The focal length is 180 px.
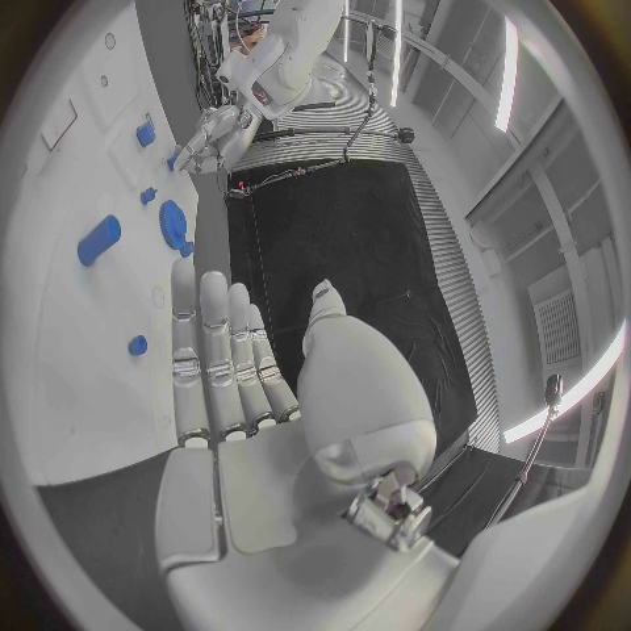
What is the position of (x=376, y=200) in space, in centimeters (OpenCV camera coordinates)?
(45.5, -62.5, 106.5)

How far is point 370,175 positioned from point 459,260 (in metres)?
1.015

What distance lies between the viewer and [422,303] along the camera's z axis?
1.073m

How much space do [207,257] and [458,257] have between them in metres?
1.824

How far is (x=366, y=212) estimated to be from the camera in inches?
41.08

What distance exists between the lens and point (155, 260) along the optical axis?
0.173 metres

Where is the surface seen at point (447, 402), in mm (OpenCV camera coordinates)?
(959, 491, 957)

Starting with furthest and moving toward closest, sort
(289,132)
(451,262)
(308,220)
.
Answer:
1. (451,262)
2. (308,220)
3. (289,132)

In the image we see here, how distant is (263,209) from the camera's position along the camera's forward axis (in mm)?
920

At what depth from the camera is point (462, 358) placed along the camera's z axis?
3.433 ft

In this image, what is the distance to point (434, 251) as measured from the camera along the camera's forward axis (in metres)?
1.186

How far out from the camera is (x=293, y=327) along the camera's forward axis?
91.0 centimetres

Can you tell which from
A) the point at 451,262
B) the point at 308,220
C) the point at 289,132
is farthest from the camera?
the point at 451,262

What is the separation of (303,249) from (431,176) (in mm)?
1642

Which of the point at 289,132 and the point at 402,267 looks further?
the point at 402,267

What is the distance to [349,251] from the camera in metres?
1.001

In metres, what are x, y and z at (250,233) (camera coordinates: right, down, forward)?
(-0.324, -0.357, 0.899)

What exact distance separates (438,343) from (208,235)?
1364 millimetres

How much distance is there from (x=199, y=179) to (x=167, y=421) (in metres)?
0.421

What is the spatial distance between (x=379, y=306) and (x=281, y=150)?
1036 millimetres

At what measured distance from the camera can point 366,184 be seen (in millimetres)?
1054
